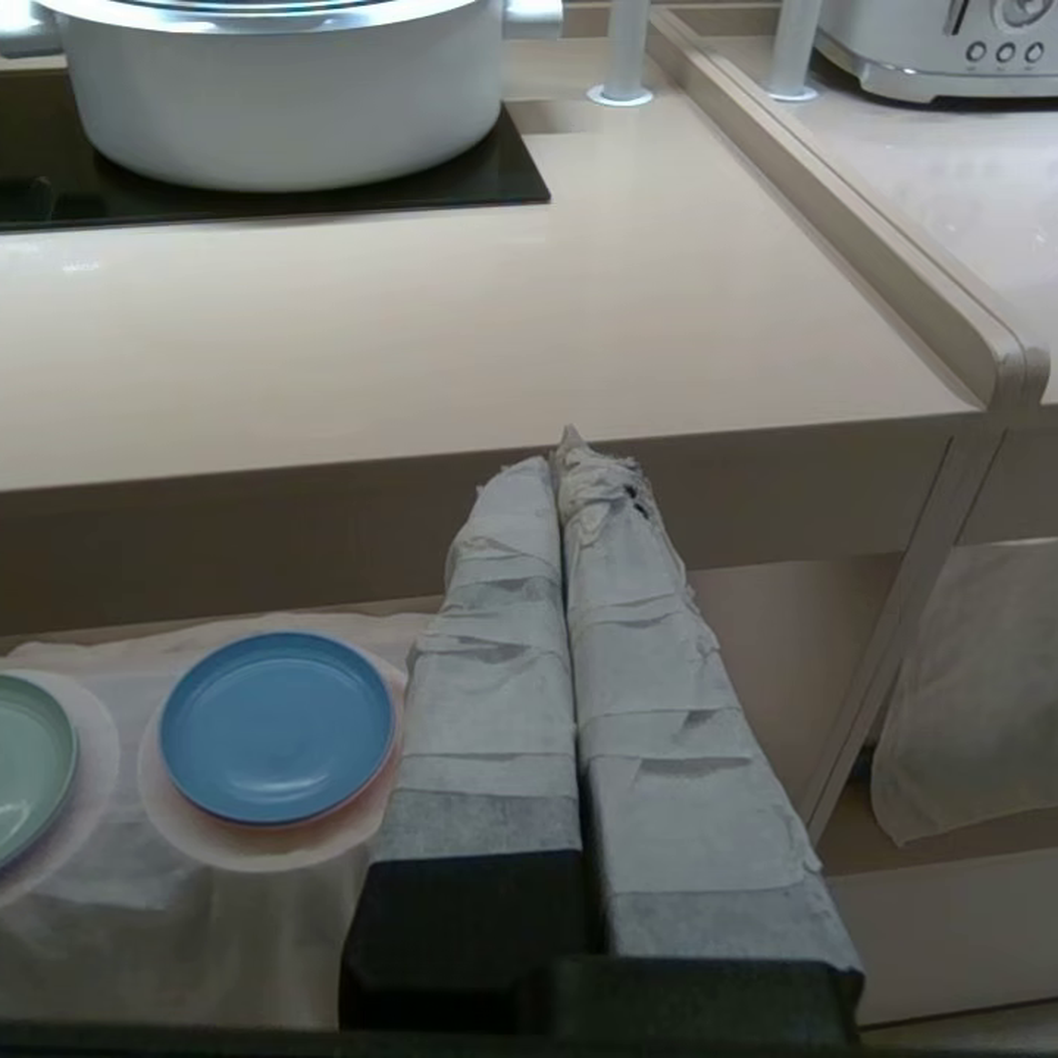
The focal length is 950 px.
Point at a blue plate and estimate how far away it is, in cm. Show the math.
Pixel: (281, 710)
Endpoints: (174, 780), (379, 677)
Size in the image = √((379 − 174)² + (780 − 677)²) = 229 px
Real size ≈ 19.1 cm
Depth = focal length × real size / size in the image = 950 × 19.1 / 229 = 79.2 cm
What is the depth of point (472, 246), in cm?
59.9
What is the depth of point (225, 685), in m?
0.842
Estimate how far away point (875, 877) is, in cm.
82.4
